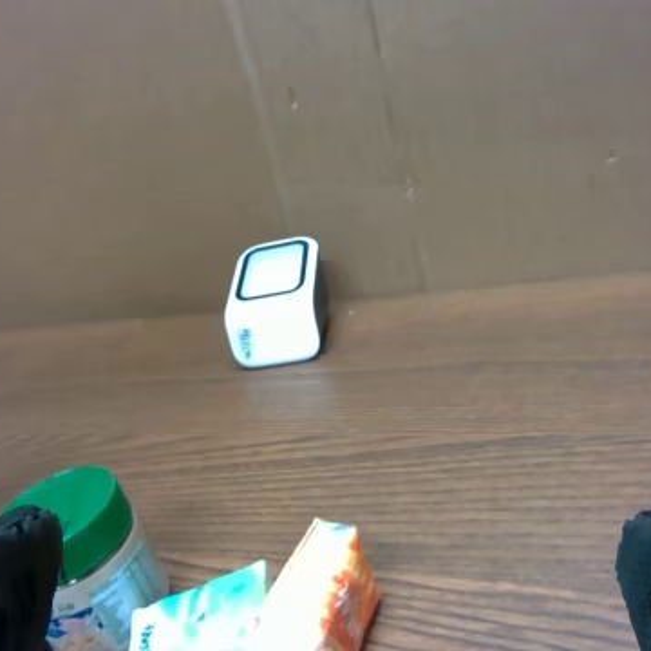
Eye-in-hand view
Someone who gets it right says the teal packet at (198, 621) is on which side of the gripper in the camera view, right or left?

left

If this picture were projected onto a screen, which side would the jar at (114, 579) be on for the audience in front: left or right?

left

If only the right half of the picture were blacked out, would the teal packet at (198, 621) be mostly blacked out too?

no

